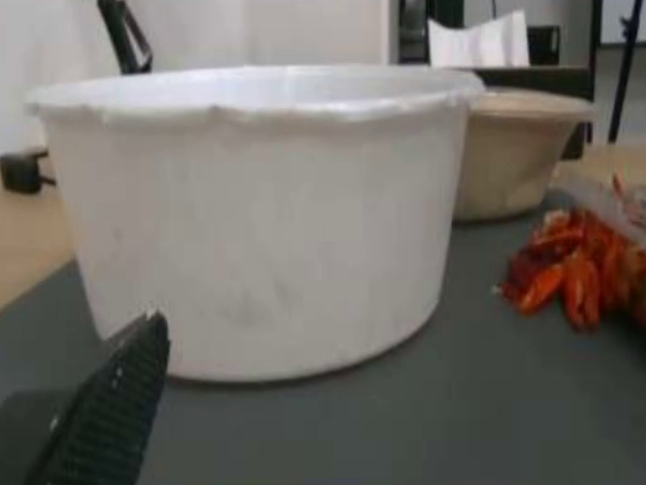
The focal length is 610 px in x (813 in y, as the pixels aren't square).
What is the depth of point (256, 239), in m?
0.23
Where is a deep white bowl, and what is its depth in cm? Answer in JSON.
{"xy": [270, 206], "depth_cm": 22.7}
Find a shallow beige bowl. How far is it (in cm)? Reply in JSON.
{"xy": [521, 129], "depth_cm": 42.1}
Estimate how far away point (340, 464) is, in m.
0.21
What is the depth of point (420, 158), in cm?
25.2
